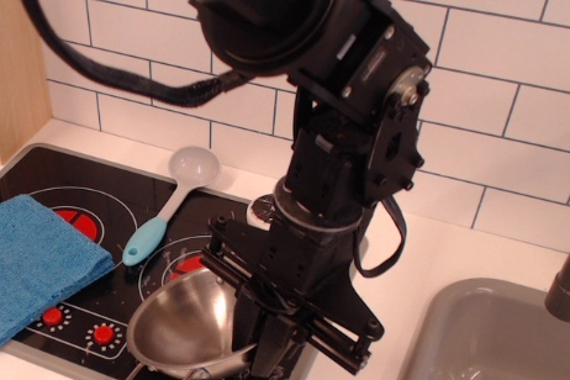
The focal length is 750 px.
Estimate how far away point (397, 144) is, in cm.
29.6
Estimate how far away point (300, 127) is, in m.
0.318
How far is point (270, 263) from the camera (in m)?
0.353
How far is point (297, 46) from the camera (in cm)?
21.1
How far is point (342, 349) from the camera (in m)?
0.356
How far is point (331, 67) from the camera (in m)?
0.245
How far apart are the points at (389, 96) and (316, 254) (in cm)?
8.3
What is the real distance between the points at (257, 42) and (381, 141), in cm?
8.8
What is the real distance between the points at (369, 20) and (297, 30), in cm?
4.8
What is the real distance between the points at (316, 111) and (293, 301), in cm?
9.8
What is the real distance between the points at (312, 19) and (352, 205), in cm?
12.8
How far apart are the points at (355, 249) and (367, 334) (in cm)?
4.9
